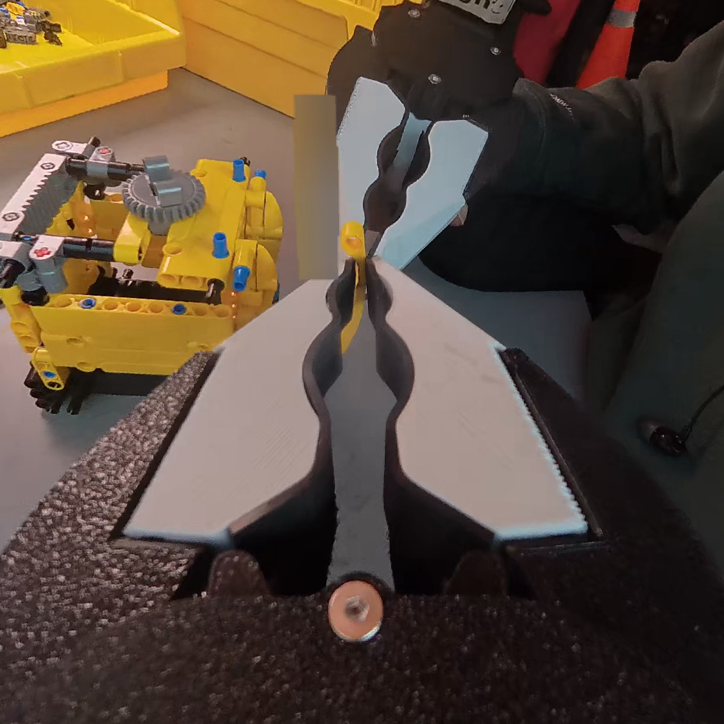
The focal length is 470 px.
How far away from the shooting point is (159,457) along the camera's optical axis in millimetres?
77

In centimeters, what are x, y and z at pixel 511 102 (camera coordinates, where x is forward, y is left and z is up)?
(21.2, -7.2, 12.5)

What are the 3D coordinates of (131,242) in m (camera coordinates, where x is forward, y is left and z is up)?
(0.165, 0.082, 0.044)

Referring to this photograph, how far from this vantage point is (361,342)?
0.928 feet

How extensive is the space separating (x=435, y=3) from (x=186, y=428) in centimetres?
24.0

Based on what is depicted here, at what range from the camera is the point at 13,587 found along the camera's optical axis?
0.203 ft

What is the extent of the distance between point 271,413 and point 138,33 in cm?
46.4

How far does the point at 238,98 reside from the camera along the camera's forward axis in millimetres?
424

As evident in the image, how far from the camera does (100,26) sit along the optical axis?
1.346 ft

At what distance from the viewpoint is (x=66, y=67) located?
1.030ft

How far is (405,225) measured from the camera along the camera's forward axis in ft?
0.591

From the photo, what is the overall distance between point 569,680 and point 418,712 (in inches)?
0.61

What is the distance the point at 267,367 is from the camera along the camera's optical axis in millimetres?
94

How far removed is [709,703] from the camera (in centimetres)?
5.2

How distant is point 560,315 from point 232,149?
290mm

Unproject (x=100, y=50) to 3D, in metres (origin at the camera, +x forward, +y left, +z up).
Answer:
(0.327, 0.193, 0.232)

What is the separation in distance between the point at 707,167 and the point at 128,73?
1.452 ft
